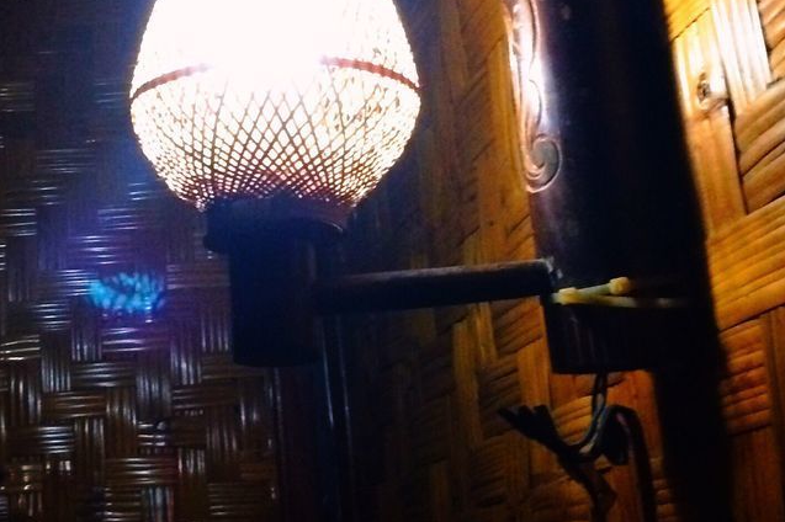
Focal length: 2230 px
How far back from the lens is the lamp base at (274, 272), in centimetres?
around 113 centimetres

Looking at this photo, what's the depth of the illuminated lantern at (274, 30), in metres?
around 1.14 metres

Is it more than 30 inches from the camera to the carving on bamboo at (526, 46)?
yes

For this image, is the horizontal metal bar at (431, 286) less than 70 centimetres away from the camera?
no

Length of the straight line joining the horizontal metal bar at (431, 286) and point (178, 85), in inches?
around 6 inches

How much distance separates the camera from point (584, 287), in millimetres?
around 1082 millimetres

